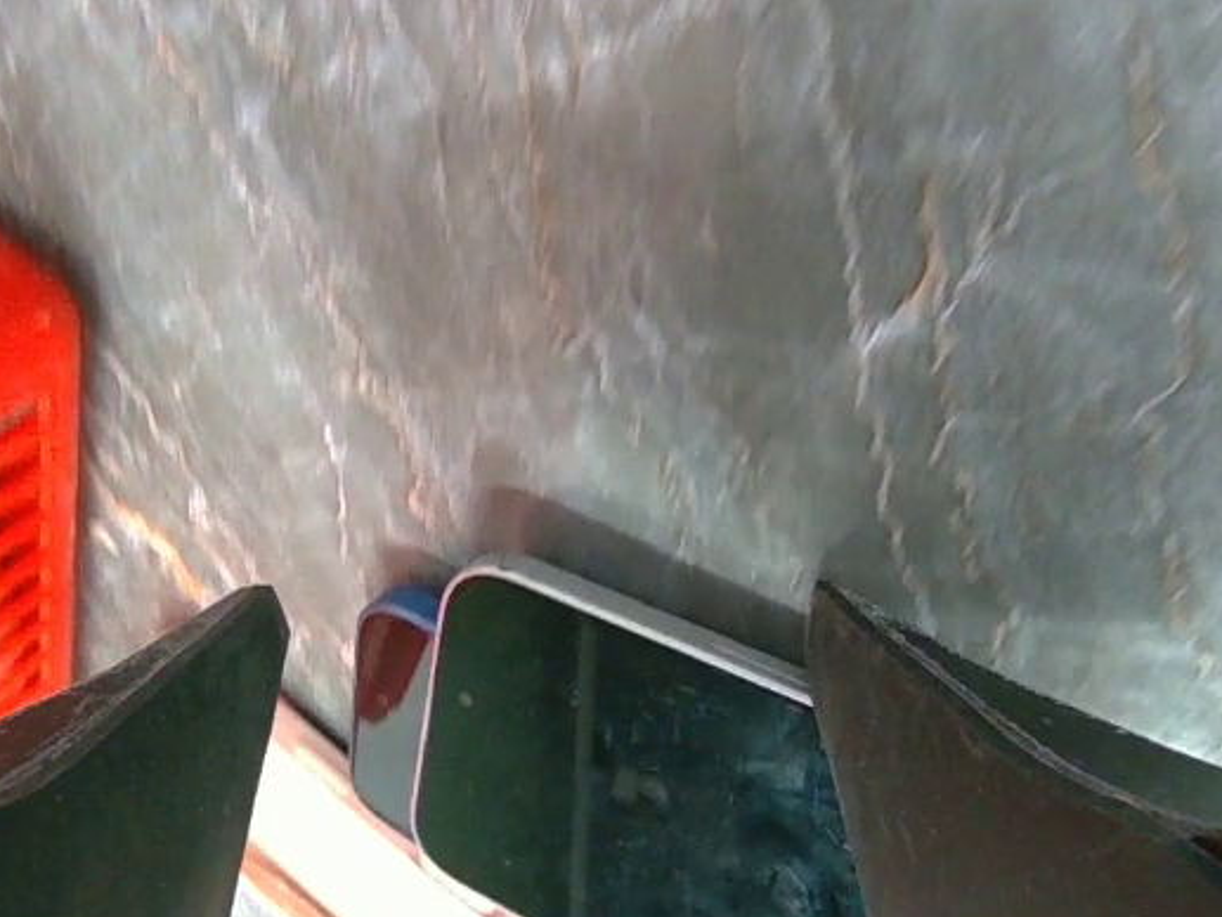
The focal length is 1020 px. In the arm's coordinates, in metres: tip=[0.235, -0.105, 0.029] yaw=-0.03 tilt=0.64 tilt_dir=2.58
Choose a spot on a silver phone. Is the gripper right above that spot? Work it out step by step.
Silver phone: pixel (627, 807)
Going straight down, the gripper lands at: (622, 532)
Error right in the image ~ 0.010 m
Error up in the image ~ -0.048 m
Image right, in the arm's axes = (cos(yaw), sin(yaw)) = (cos(-0.03), sin(-0.03)) = (1.000, -0.030)
Image up, in the arm's axes = (-sin(yaw), cos(yaw)) = (0.030, 1.000)
Move = error right * image right + error up * image up = 0.010 * (1.000, -0.030) + (-0.048) * (0.030, 1.000) = (0.009, -0.048) m
Target = tip + move = (0.235, -0.105) + (0.009, -0.048) = (0.244, -0.153) m
Length of the move = sqrt(0.009**2 + (-0.048)**2) = 0.049 m
Lined up (within 0.02 m)? 0.049 >= 0.02, so no
